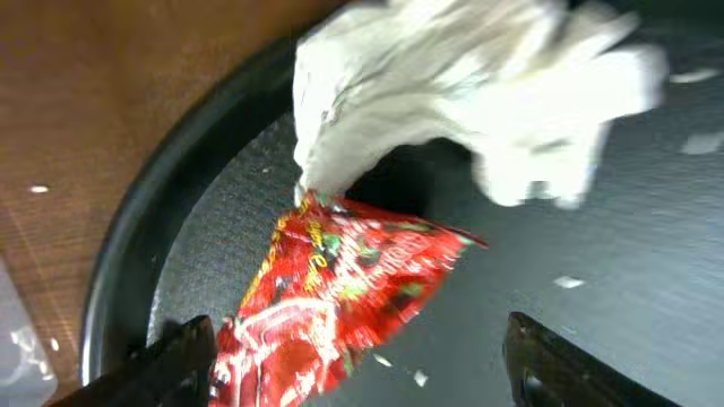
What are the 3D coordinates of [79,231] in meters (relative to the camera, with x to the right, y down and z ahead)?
(-0.128, 0.012, 0.165)

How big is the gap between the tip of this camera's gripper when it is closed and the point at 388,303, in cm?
2.3

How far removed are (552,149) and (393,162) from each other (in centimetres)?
5.3

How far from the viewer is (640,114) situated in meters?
0.117

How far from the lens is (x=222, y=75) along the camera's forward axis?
0.451 feet

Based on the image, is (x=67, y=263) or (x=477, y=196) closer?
(x=477, y=196)

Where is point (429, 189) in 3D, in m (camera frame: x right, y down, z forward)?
(0.024, -0.005, 0.132)

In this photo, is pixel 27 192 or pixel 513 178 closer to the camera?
pixel 513 178

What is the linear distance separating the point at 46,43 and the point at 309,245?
135mm

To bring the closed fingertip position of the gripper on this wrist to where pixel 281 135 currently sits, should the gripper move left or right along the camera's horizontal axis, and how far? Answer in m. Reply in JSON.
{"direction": "left", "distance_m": 0.029}

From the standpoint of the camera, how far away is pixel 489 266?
13.7 centimetres

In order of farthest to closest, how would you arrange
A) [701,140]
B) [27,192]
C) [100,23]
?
[27,192], [100,23], [701,140]

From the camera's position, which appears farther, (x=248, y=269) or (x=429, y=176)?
(x=248, y=269)

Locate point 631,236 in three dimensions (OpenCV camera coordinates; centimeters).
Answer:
(9.3, 1.1, 12.6)

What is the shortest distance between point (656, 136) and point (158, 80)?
7.01 inches

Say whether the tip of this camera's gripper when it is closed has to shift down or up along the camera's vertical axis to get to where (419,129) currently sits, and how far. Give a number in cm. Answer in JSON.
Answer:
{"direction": "up", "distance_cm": 5.7}

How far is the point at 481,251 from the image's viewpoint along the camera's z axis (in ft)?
0.446

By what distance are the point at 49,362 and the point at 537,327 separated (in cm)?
22.4

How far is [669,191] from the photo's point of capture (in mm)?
121

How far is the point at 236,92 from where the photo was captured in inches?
4.80

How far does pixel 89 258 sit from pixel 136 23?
4.18 inches

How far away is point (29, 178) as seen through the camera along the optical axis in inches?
6.32

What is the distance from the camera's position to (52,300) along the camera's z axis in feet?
0.582

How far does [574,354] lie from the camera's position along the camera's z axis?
0.228 ft

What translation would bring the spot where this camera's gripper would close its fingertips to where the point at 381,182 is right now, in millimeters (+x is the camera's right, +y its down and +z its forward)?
(8, -42, 39)

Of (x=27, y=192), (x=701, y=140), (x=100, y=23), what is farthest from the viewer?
(x=27, y=192)

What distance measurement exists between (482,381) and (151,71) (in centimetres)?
18.2
